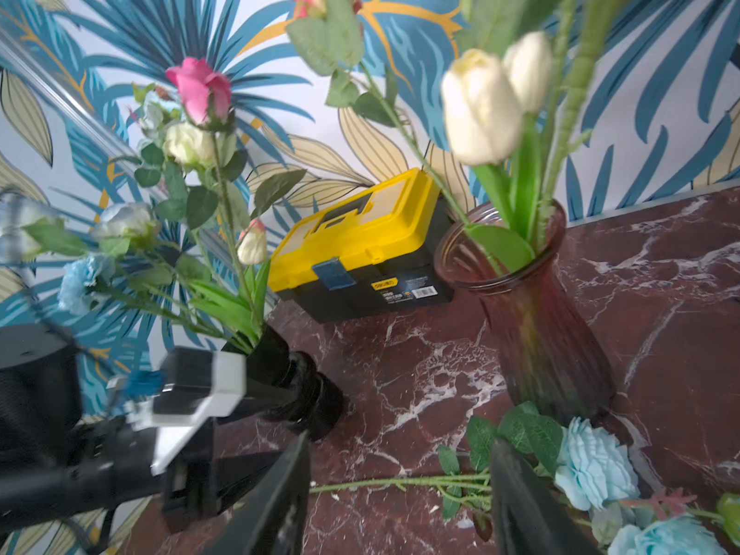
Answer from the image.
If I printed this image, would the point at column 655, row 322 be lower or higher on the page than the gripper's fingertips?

Higher.

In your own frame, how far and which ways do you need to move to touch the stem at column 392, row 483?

Left 0.3 inches / down 11.5 inches / forward 6.6 inches.

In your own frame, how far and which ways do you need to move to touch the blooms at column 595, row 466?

Right 6.0 inches / down 5.7 inches / forward 3.6 inches.

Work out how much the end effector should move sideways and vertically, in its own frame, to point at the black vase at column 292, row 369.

Left 6.1 inches / down 9.2 inches.

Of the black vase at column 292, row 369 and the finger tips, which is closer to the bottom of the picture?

The finger tips.

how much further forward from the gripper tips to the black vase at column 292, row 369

11.2 inches.

